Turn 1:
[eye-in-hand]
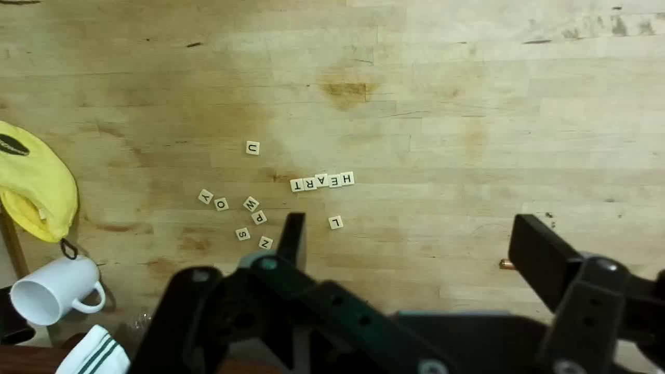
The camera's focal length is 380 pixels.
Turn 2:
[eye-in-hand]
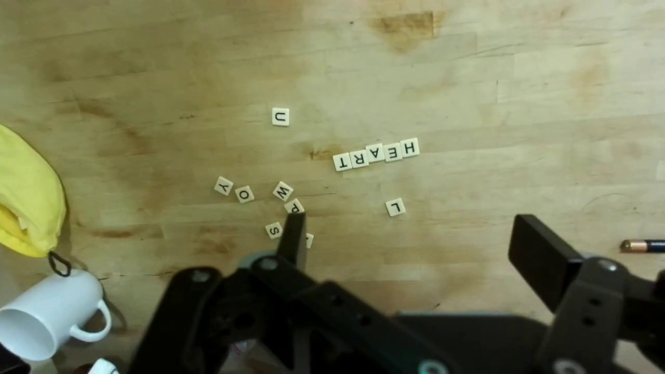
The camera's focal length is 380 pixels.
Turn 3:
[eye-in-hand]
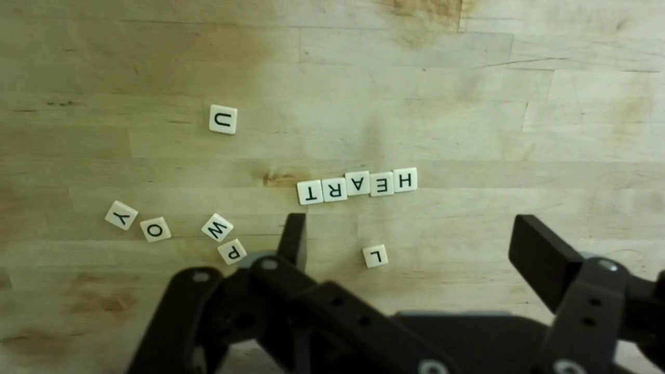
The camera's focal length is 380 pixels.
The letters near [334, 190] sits 29.9 centimetres from the camera.
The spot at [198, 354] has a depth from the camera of 8.4 centimetres.
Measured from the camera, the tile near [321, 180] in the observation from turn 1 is 55.8 centimetres away.
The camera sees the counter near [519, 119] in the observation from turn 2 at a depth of 38.6 centimetres.
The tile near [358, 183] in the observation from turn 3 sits 29.8 centimetres from the camera.
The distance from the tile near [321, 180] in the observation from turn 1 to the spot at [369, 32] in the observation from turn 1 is 21.0 centimetres.
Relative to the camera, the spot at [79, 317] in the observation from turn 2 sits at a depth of 50.4 centimetres.
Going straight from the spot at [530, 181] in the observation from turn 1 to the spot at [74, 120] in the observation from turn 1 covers 67.4 centimetres.
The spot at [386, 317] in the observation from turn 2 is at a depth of 8.7 centimetres.
